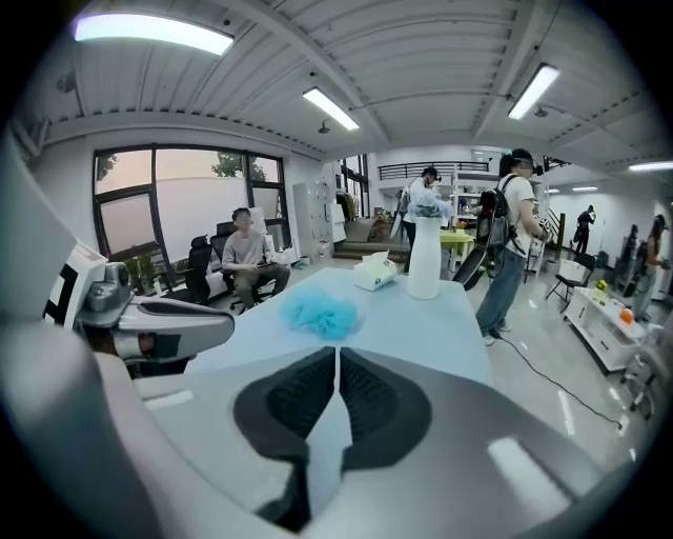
pixel (240, 291) distance to camera:
5.0 ft
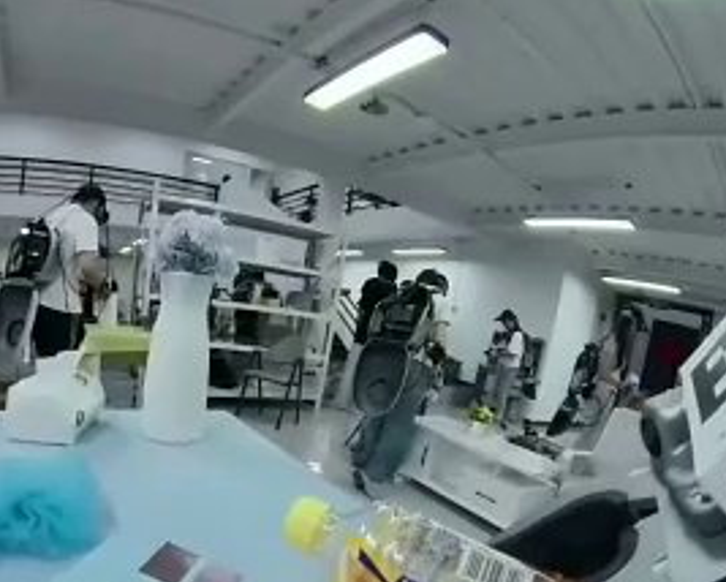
pixel (93, 88) distance to camera:
11.1 ft
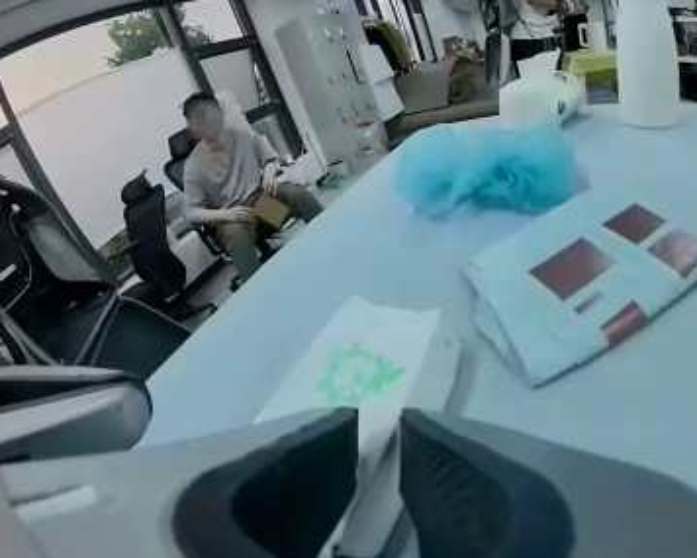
pixel (163, 104) distance to camera:
7.7 ft
